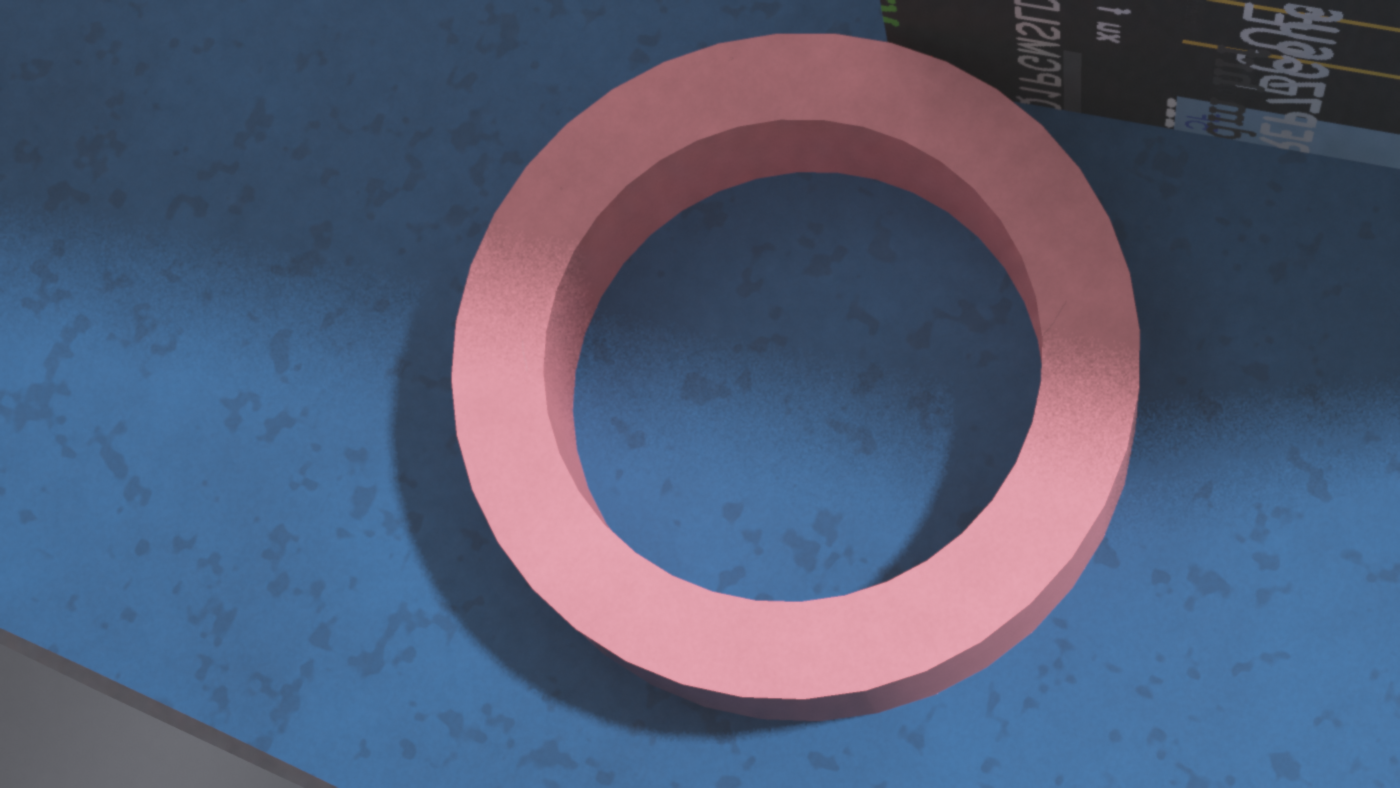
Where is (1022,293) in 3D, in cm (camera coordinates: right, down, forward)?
(5.1, -1.6, 40.9)

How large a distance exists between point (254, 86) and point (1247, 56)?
6.63 inches

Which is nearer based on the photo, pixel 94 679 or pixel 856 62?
pixel 94 679

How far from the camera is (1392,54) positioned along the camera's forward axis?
14.42 inches

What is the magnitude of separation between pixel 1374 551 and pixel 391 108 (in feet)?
0.579

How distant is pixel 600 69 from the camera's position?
432mm

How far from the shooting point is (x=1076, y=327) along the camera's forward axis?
385mm

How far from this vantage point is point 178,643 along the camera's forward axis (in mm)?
417

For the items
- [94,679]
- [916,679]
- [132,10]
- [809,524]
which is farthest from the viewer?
[132,10]

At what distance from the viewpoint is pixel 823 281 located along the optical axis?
41.7 cm

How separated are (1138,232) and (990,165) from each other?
0.109 feet

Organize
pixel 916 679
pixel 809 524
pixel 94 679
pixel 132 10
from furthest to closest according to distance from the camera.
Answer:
pixel 132 10, pixel 809 524, pixel 916 679, pixel 94 679

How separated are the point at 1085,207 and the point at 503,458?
96 millimetres

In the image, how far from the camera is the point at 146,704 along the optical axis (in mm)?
297

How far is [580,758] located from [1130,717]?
85mm

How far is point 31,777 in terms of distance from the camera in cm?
25.5

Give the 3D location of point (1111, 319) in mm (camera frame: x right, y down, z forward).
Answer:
(61, -11, 384)

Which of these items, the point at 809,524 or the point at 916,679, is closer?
the point at 916,679

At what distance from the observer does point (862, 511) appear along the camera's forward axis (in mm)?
407

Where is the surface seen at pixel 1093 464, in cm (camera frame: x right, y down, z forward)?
(5.8, 1.0, 37.9)

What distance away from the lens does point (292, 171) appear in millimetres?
435

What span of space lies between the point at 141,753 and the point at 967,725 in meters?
0.169
